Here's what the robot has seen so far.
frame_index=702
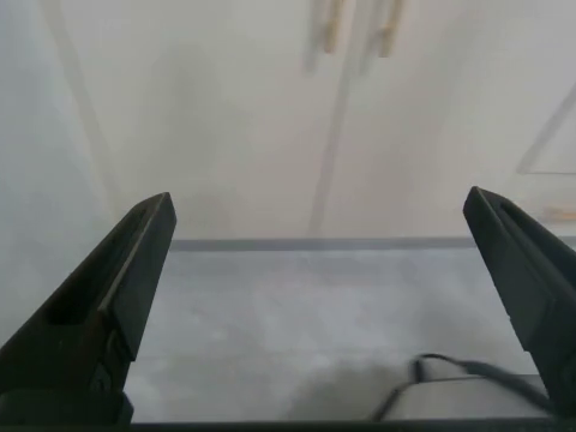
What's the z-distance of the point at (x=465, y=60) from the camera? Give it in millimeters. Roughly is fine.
The depth is 542 mm.
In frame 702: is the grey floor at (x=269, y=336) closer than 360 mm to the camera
No.
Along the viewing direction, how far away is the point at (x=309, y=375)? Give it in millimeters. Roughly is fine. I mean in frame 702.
Roughly 764 mm from the viewpoint.
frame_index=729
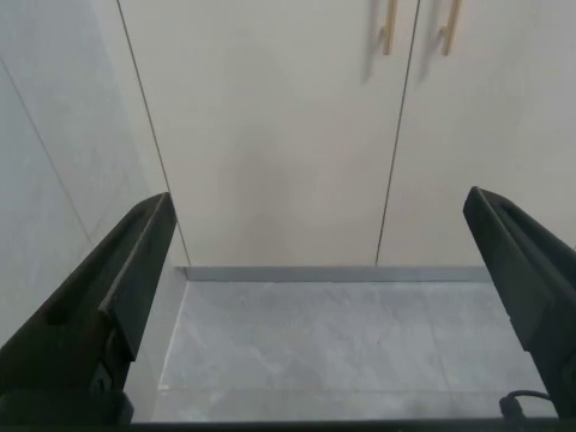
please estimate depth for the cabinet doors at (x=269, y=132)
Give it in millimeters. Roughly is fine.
Close to 581 mm.
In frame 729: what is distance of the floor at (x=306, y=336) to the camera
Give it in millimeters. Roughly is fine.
Approximately 771 mm.
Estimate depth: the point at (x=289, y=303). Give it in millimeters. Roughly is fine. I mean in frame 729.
I'd estimate 823 mm.
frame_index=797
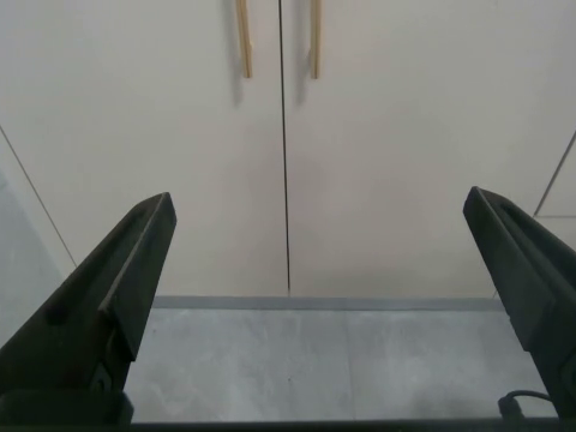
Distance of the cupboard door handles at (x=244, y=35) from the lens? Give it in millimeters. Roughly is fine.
Looks like 405 mm.
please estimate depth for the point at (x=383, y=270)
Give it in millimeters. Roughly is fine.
Somewhere near 657 mm.
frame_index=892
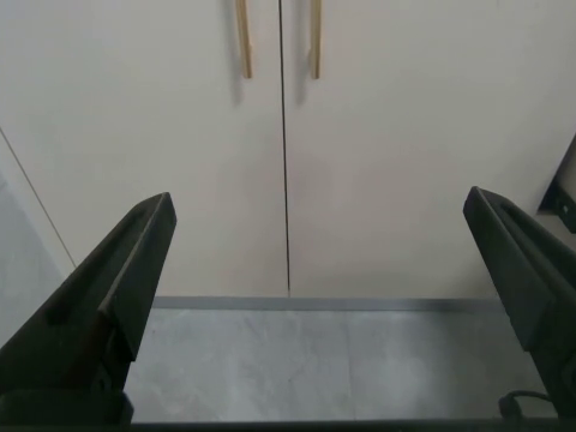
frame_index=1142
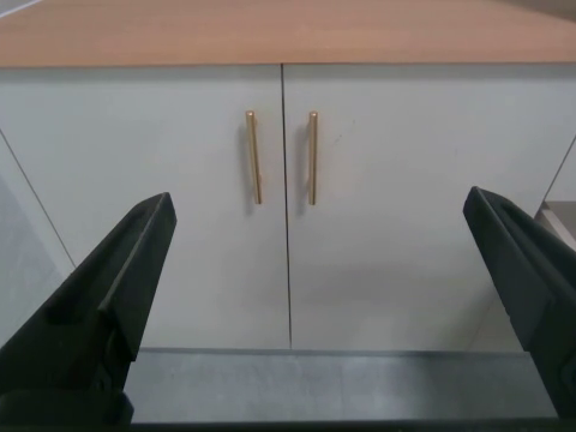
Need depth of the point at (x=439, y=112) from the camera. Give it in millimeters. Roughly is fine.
Estimated at 466 mm.
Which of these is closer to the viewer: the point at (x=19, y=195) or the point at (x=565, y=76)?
The point at (x=565, y=76) is nearer the lens.
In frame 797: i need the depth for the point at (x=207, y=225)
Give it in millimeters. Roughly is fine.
It's 595 mm away.
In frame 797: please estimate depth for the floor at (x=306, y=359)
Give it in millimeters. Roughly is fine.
The depth is 726 mm.
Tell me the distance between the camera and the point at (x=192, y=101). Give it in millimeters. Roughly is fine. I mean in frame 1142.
Estimated at 462 mm.
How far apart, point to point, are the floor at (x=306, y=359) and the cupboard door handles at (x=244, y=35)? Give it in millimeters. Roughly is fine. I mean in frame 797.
I get 568 mm.
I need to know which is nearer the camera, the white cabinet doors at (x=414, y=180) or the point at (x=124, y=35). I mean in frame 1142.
I'd say the point at (x=124, y=35).
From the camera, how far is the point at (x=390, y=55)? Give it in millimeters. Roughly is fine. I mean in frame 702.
Somewhere near 526 mm.
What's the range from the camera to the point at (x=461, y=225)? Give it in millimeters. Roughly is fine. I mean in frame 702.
Somewhere near 849 mm.
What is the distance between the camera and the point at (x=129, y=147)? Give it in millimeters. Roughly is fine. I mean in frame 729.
Depth: 579 mm.
